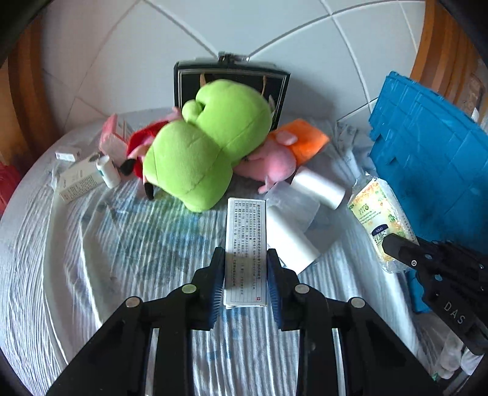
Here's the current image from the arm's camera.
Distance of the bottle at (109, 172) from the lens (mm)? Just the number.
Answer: 271
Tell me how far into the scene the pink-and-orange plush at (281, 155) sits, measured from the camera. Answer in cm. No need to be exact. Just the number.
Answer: 29
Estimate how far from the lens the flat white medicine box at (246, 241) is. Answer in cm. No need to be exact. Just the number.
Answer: 12
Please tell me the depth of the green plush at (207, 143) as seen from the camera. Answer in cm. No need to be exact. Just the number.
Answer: 22
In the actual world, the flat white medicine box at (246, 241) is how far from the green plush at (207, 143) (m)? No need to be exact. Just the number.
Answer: 0.15
